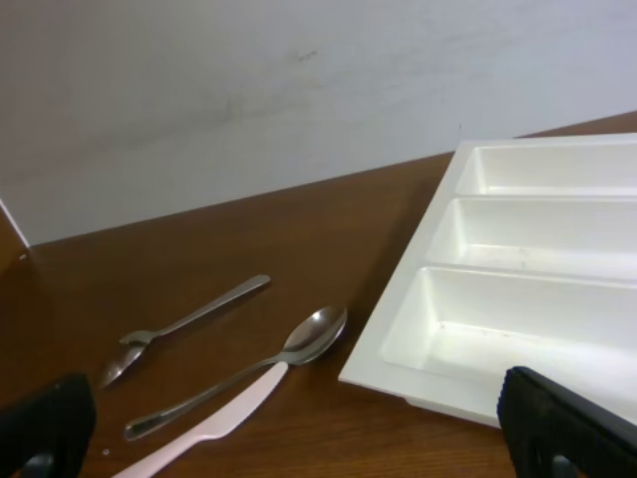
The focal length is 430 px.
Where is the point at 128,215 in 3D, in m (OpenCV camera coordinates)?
(-0.299, -0.036, 0.662)

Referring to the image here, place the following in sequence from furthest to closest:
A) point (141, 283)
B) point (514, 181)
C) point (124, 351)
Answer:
1. point (141, 283)
2. point (514, 181)
3. point (124, 351)

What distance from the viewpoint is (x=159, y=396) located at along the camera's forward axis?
33.9 cm

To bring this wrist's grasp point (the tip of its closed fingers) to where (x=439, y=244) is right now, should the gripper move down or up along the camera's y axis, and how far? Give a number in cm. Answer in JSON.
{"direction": "up", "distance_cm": 2.9}

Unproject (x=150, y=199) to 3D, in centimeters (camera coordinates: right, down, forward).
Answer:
(-25.7, -6.0, 64.7)

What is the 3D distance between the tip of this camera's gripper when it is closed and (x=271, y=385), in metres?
0.236

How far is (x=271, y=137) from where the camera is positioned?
23.45 inches

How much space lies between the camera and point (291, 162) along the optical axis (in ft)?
2.011

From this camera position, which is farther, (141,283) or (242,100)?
(242,100)

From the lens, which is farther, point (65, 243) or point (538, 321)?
point (65, 243)

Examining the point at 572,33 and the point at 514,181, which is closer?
the point at 514,181

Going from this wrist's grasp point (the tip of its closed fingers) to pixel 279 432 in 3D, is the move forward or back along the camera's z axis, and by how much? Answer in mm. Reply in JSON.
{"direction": "forward", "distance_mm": 190}

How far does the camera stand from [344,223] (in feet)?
1.639

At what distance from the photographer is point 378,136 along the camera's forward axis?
59.2 cm

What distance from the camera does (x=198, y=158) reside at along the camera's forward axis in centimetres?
61.2

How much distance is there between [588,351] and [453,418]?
0.100 metres

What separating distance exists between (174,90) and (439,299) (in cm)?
44.3

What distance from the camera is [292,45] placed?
53.7cm

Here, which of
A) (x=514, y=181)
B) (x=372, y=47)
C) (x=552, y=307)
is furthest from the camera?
(x=372, y=47)

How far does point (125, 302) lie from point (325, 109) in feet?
1.139

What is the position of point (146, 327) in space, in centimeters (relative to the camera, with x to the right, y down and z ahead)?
(-17.2, 8.8, 42.3)

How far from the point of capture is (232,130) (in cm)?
59.1

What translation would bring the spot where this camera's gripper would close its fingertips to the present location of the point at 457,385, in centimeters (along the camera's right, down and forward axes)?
(7.8, 4.3, 13.4)

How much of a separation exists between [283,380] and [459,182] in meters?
0.247

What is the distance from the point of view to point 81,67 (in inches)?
21.76

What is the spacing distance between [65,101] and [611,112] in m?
0.727

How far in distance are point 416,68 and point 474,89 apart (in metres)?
0.081
